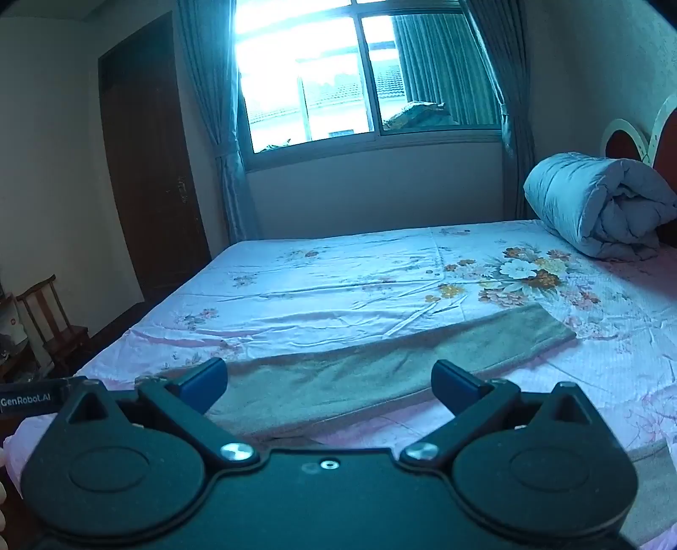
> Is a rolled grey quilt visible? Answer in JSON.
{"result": true}
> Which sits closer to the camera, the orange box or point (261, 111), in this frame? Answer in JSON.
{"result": null}
